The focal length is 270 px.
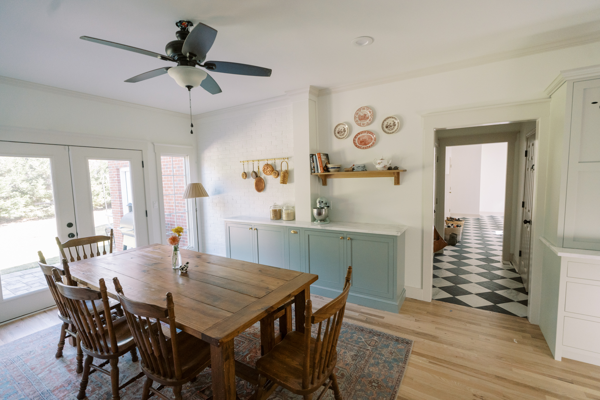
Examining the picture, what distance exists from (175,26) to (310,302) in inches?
86.0

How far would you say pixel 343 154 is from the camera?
355 centimetres

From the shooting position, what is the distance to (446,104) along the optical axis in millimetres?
2906

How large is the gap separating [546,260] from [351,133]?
2.35 metres

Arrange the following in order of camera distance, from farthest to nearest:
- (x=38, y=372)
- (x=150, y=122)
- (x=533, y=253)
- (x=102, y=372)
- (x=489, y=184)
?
1. (x=489, y=184)
2. (x=150, y=122)
3. (x=533, y=253)
4. (x=38, y=372)
5. (x=102, y=372)

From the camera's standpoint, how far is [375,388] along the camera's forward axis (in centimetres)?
192

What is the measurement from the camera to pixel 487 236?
20.6ft

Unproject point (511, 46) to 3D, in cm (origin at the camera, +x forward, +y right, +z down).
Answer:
(245, 192, -140)

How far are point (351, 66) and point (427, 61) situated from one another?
30.2 inches

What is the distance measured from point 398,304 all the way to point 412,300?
36 cm

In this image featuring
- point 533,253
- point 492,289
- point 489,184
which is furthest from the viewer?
point 489,184

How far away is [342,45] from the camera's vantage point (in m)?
2.40

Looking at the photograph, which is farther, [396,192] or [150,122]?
[150,122]

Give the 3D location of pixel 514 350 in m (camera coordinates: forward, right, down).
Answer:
(2.28, 1.81, 1.27)

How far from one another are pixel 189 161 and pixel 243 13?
3.43 metres

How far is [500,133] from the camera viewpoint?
4262 mm

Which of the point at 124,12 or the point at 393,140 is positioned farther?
the point at 393,140

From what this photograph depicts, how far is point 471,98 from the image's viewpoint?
9.13 feet

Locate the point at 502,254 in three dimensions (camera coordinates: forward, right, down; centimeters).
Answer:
(443, 332, 90)

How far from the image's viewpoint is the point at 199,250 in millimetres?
5031

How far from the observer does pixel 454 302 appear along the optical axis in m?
3.14

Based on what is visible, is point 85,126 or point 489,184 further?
point 489,184

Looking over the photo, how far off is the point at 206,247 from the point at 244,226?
5.10 ft
